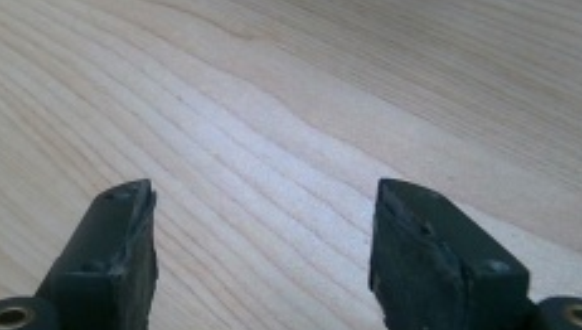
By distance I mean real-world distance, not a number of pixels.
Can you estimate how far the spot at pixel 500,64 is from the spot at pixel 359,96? 43 mm
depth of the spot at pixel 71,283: 66 mm
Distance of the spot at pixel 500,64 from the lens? 180 mm
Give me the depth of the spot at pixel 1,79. 221 mm
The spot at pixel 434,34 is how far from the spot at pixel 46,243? 149 mm
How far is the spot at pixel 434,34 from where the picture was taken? 190 mm
